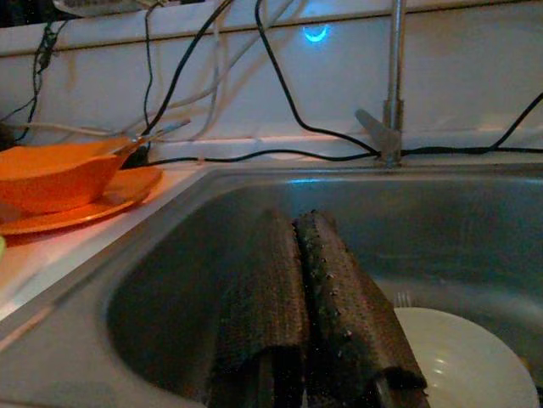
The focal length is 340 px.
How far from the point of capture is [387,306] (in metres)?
0.066

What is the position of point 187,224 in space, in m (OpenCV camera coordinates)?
(-0.092, 0.029, 0.373)

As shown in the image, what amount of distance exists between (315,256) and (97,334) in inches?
6.97

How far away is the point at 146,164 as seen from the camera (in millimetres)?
579

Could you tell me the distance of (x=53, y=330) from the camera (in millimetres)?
197

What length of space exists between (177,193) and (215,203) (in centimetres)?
5.6

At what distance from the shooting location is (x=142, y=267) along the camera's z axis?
0.284 metres

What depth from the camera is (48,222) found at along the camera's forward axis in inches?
14.18

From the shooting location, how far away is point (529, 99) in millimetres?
469

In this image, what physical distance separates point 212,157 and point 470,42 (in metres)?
0.418

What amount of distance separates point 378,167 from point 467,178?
111 mm

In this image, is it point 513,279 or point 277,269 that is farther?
point 513,279

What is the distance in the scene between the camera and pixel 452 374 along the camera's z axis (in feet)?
1.111

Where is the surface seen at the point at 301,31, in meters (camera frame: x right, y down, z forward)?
(0.045, -0.243, 0.493)

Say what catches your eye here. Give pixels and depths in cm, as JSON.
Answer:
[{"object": "white plate", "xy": [463, 360], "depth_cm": 33.7}]

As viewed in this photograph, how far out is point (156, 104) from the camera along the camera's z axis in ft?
1.836

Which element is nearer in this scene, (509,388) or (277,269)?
(277,269)

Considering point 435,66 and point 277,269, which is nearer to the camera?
point 277,269
